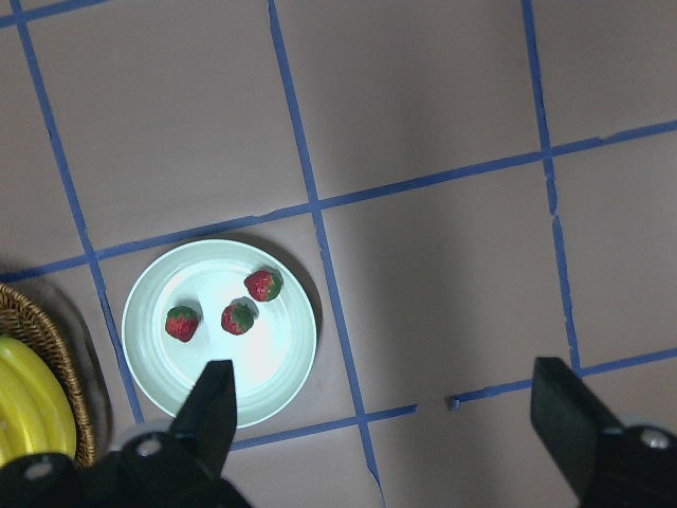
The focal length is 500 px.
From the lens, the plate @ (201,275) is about 50.7 centimeters away.
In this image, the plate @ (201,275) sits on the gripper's left.
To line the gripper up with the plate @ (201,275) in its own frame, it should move 16.8 centimeters to the left and 5.7 centimeters down.
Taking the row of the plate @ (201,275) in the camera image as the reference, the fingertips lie below it.
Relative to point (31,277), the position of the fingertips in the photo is lower.
